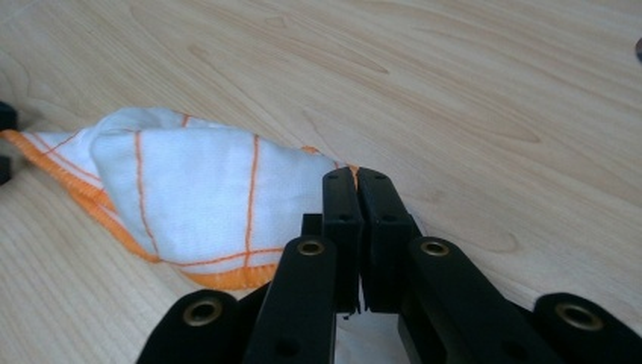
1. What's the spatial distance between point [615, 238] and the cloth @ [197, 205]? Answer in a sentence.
The distance of point [615, 238] from the cloth @ [197, 205] is about 19.0 cm.
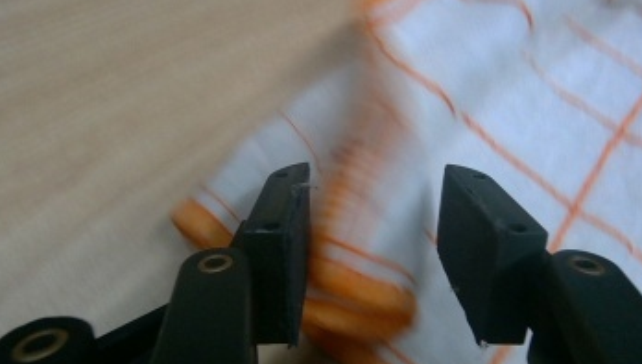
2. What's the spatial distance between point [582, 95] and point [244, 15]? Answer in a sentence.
The distance of point [582, 95] from point [244, 15] is about 14.0 cm.
